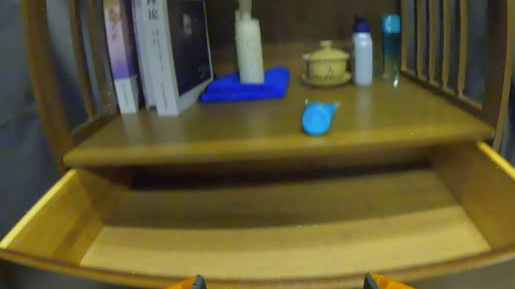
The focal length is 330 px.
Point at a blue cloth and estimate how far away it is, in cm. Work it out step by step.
Pixel: (225, 90)
Edge pixels: (207, 88), (288, 81)
Size in the image = sqrt((288 - 207)^2 + (88 - 81)^2) = 81 px
True size ≈ 13.2 cm
Distance = focal length * true size / size in the image = 330 * 13.2 / 81 = 53.8 cm
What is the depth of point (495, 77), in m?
0.31
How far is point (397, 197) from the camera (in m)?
0.41
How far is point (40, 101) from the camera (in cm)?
30.6
